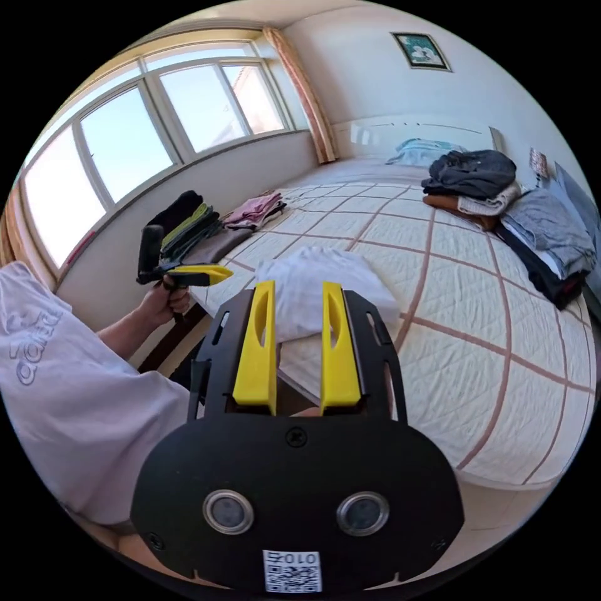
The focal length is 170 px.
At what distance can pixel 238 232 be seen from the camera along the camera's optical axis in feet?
2.120

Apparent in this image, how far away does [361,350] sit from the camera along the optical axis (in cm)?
7.5

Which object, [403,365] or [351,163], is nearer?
[403,365]

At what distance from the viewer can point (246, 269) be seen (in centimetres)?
47.4

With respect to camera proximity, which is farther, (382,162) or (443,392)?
(382,162)

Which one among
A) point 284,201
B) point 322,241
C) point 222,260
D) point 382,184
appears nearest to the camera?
point 322,241

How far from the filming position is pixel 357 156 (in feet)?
5.025

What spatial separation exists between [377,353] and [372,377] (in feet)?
0.042

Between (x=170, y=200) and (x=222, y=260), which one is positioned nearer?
(x=222, y=260)

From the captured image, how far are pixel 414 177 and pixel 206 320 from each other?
1833 millimetres

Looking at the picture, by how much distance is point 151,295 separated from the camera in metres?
0.245

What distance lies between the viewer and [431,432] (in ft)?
0.498

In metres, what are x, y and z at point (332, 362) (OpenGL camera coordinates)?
(0.013, -0.024, -0.072)

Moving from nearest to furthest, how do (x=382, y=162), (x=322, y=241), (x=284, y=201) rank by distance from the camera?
1. (x=322, y=241)
2. (x=284, y=201)
3. (x=382, y=162)

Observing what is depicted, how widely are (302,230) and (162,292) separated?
1.438ft

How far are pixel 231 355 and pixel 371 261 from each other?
347 mm

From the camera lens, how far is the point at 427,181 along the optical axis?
0.441 meters

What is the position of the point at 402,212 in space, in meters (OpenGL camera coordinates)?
(0.324, 0.303, -0.463)

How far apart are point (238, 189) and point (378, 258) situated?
1.372m

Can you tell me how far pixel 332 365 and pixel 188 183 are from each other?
1.459 metres

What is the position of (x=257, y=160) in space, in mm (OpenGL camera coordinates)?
(-388, 1278, -1193)

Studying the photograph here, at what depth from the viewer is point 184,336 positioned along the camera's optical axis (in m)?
1.312

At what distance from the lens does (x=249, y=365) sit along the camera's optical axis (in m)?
0.070
